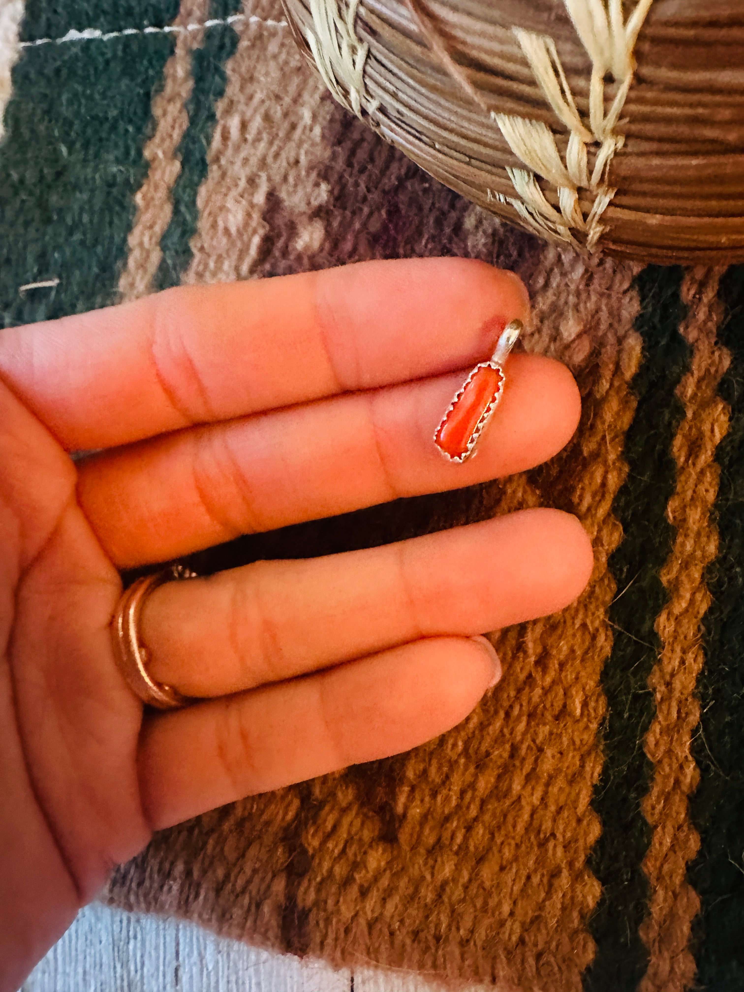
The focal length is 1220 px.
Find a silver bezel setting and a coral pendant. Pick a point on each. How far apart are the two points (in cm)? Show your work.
Silver bezel setting: at (482, 416), depth ≈ 18.1 cm
Coral pendant: at (475, 402), depth ≈ 18.0 cm
Difference in the image plane ≈ 0.2 cm
Depth difference = 18.1 - 18.0 = 0.1 cm
Total distance = √(difference in the image plane² + depth difference²) = √(0.2² + 0.1²) = 0.2 cm
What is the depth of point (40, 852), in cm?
19.1
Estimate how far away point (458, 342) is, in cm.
18.6
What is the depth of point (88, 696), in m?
0.196
